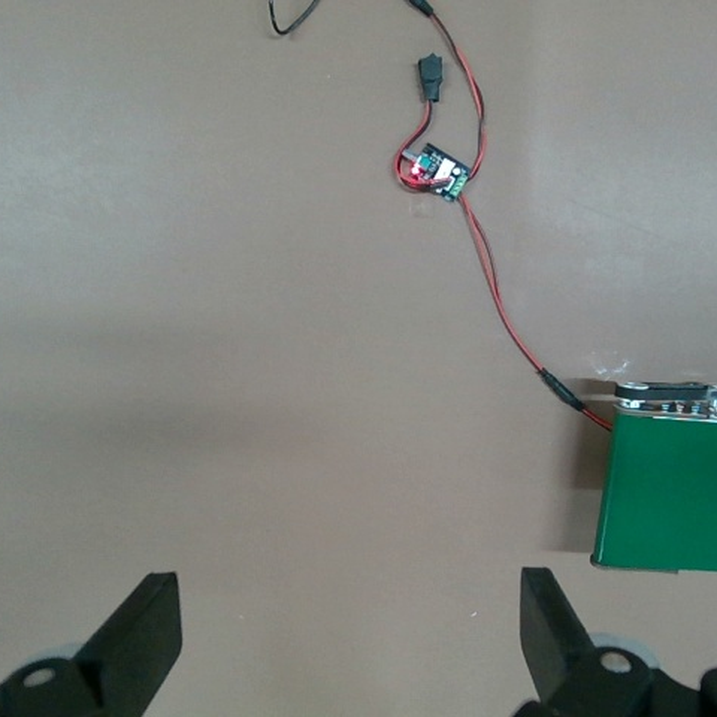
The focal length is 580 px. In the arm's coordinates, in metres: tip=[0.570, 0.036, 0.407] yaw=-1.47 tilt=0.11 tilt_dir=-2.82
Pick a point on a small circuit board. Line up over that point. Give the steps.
Small circuit board: at (433, 169)
Spot straight below the gripper: (369, 347)
Error right in the image ~ 0.063 m
Error up in the image ~ 0.167 m
Image right, in the arm's axes = (cos(yaw), sin(yaw)) = (cos(-1.47), sin(-1.47)) = (0.101, -0.995)
Image up, in the arm's axes = (-sin(yaw), cos(yaw)) = (0.995, 0.101)
Move = error right * image right + error up * image up = 0.063 * (0.101, -0.995) + 0.167 * (0.995, 0.101) = (0.173, -0.046) m
New position = tip + move = (0.570, 0.036) + (0.173, -0.046) = (0.743, -0.010) m
Length of the move = sqrt(0.173**2 + (-0.046)**2) = 0.179 m
Lined up before the move (within 0.02 m)? 0.179 >= 0.02, so no
